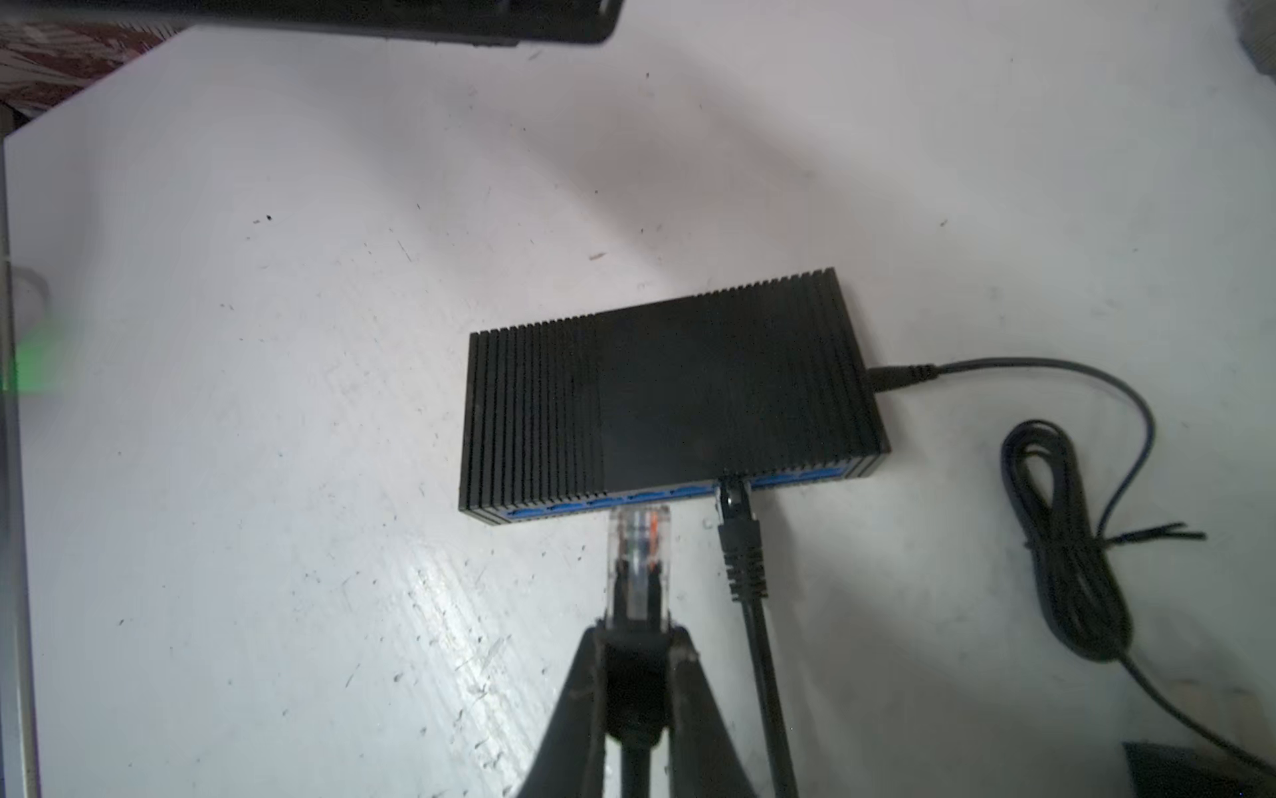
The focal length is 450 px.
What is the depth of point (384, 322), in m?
0.22
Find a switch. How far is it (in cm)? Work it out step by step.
Pixel: (670, 401)
Edges: (464, 422), (874, 369)
Apparent size = √((874 − 464)² + (422 − 369)²) = 413 px
True size ≈ 14.2 cm
Distance = focal length × true size / apparent size = 450 × 14.2 / 413 = 15.5 cm
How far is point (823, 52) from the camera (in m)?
0.24
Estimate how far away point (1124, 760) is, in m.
0.12
